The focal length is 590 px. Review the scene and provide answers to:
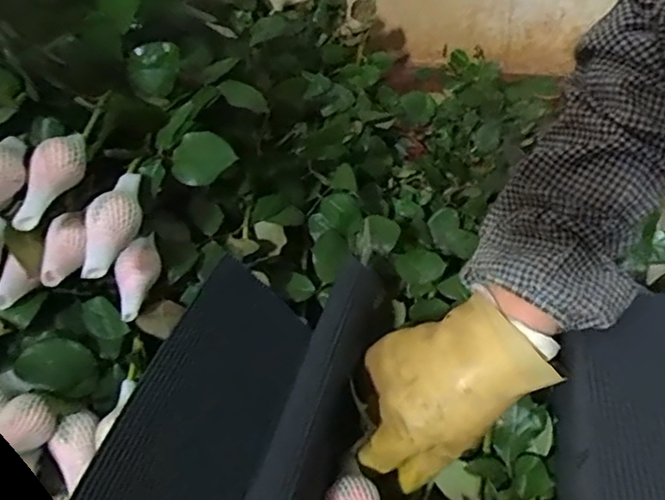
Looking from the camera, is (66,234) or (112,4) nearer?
(66,234)

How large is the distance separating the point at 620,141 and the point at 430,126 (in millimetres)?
475

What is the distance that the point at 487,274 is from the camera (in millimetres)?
380

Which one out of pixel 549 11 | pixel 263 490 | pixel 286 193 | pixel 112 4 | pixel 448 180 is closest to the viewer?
pixel 263 490

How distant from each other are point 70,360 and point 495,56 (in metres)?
1.006

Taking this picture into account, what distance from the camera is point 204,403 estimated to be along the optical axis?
417 mm

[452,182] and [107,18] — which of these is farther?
[452,182]

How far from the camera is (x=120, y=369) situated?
43.5 cm

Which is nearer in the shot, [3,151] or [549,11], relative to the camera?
[3,151]

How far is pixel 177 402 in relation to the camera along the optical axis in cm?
40.5

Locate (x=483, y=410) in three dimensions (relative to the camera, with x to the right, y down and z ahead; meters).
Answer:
(0.093, 0.098, 0.362)

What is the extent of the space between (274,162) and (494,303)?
32.0 cm

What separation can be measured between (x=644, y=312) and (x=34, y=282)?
406 millimetres

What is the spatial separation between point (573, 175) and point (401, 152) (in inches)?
15.82

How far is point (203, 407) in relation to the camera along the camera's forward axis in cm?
41.5

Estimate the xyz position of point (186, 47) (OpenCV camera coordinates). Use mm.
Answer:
(-149, -207, 601)

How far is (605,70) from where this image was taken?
371mm

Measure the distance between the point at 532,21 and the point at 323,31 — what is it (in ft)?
1.442

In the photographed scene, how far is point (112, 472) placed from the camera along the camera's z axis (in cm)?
35.7

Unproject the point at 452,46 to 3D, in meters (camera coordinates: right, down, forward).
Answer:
(0.239, -0.404, 1.164)

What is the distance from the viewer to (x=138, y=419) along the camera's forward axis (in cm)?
38.1

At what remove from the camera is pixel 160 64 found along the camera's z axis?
504 millimetres

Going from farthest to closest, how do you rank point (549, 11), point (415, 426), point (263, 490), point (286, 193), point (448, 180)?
1. point (549, 11)
2. point (448, 180)
3. point (286, 193)
4. point (263, 490)
5. point (415, 426)
